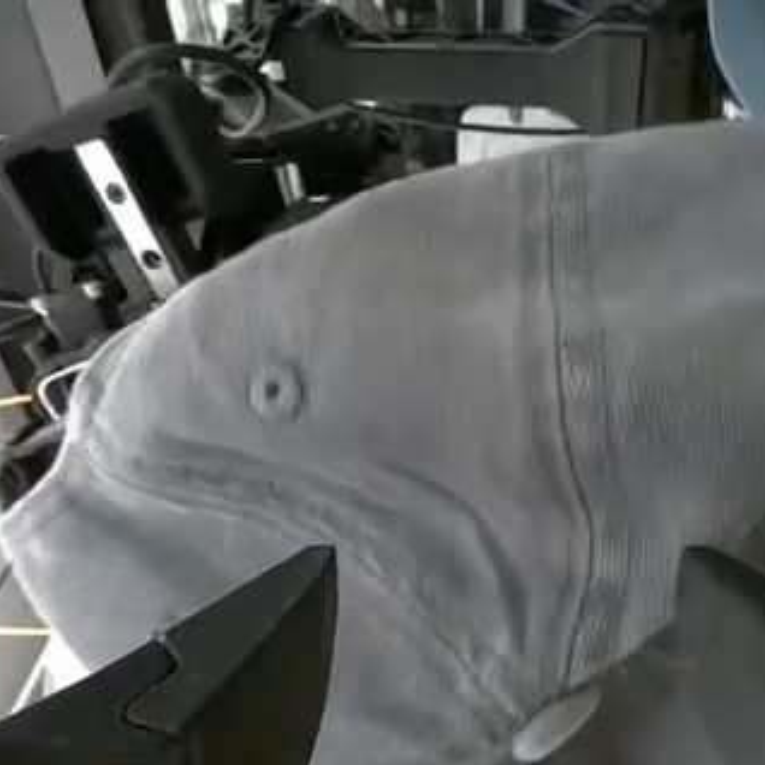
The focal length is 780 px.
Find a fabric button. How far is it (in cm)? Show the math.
Pixel: (561, 720)
Endpoints: (516, 757), (596, 691)
Size in the image = √((596 - 516)² + (757 - 691)²) = 104 px
Actual size ≈ 1.6 cm
Distance from the camera = focal length · actual size / size in the image = 780 · 1.6 / 104 = 12.0 cm
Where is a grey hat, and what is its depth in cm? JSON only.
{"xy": [614, 350], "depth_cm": 10.9}
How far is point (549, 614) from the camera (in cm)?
11.3
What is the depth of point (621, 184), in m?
0.114
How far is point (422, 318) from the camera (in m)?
0.113
